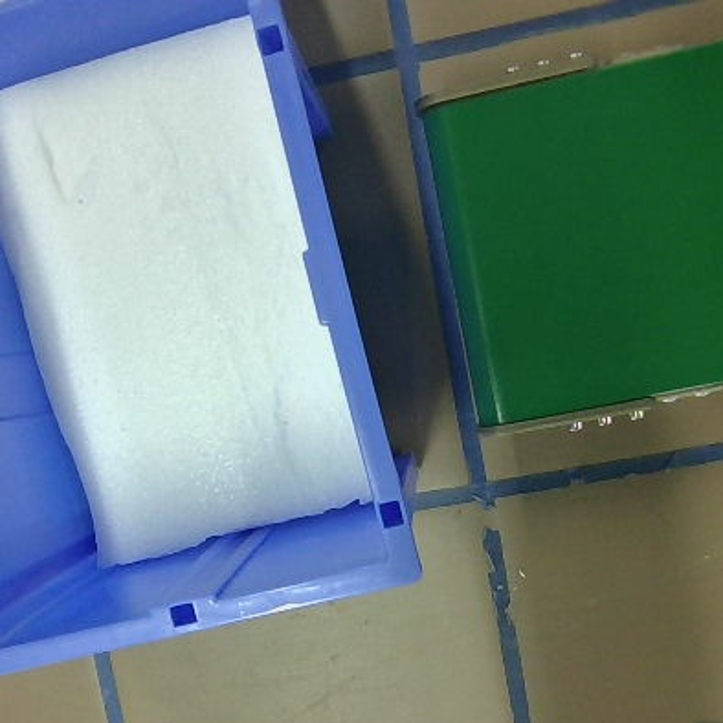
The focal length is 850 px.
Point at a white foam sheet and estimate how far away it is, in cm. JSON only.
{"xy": [134, 166], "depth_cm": 44.0}
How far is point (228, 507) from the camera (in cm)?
45.1
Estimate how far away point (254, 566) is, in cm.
39.2
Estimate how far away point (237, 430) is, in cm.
44.7
